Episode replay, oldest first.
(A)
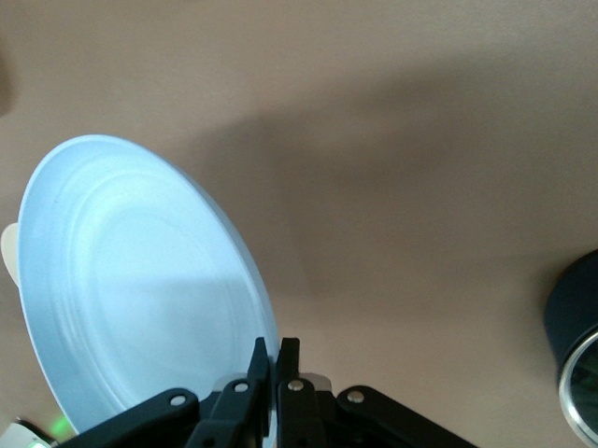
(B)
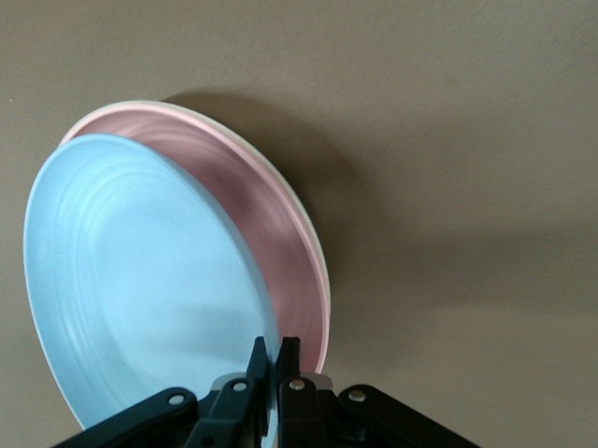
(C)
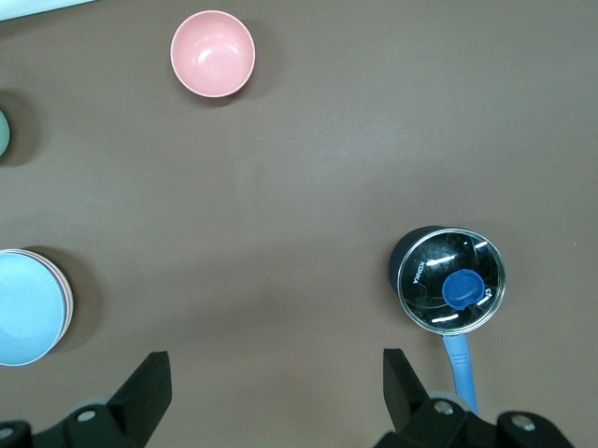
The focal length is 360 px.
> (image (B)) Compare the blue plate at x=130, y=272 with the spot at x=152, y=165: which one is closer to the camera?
The spot at x=152, y=165.
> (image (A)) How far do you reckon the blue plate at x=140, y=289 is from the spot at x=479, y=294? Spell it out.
Thirty-two centimetres.
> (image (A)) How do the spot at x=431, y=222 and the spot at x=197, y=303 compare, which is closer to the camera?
The spot at x=197, y=303.
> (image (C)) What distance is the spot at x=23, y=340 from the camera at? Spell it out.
Sixty-four centimetres.
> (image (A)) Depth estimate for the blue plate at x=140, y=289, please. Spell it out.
Twenty centimetres.
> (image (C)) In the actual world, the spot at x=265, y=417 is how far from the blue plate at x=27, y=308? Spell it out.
Forty-eight centimetres.
